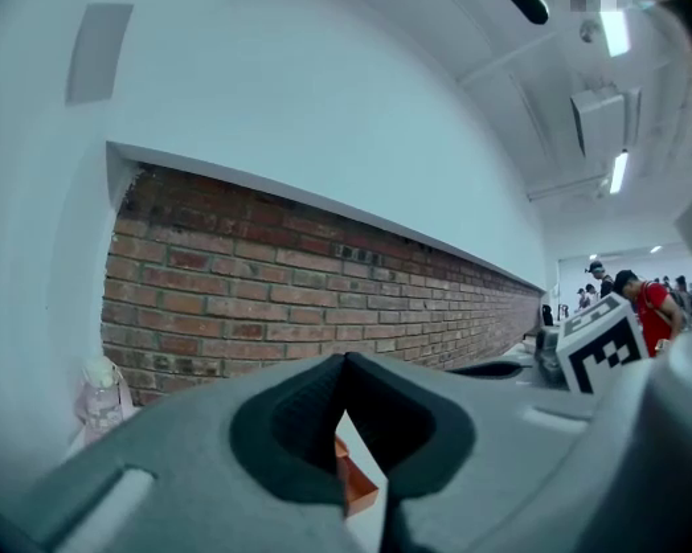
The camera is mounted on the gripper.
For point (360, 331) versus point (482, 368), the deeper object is point (360, 331).
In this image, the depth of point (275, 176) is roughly 44.1 cm.
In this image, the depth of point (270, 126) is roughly 42.4 cm.
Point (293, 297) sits 61.8 cm from the camera.
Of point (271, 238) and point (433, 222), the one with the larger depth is point (433, 222).
